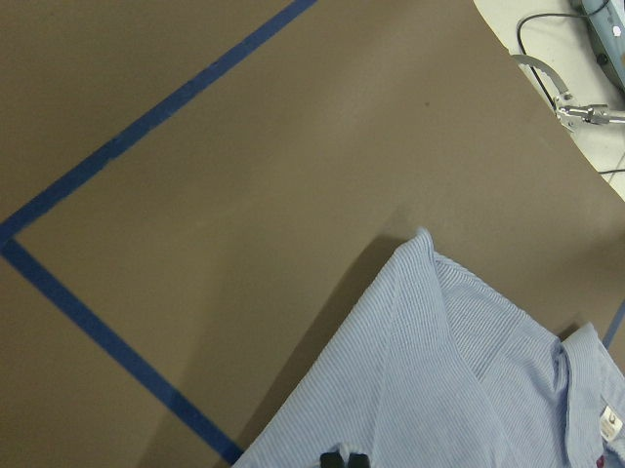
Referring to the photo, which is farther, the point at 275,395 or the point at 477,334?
the point at 477,334

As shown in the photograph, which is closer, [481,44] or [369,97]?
[369,97]

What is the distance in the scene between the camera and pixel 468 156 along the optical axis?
0.382 meters

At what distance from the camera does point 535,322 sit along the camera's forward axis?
0.387m

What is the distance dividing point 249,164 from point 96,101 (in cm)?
9.7

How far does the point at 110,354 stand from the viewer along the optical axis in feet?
0.817

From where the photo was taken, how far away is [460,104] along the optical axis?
387mm

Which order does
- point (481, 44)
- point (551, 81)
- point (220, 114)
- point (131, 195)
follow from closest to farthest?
point (131, 195)
point (220, 114)
point (481, 44)
point (551, 81)

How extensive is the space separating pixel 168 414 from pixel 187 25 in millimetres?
242

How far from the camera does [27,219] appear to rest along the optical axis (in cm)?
24.2

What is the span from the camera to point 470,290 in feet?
1.189

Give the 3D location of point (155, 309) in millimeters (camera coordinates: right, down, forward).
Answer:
(-91, 42, 262)

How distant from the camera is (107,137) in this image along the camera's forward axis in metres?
0.265

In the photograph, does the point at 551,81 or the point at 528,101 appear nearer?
the point at 528,101

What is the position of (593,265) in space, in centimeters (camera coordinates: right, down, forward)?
(26.5, 2.8, 42.9)

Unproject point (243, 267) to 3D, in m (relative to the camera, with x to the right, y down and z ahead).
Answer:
(-0.044, 0.020, 0.288)

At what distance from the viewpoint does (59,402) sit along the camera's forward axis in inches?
9.26

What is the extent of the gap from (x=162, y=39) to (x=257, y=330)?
0.194 metres

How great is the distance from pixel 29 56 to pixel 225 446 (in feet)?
0.821

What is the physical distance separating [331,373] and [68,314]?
0.161 m

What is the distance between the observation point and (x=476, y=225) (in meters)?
0.375

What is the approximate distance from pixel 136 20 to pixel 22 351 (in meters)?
0.204

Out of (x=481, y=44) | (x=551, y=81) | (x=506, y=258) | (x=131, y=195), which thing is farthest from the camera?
(x=551, y=81)
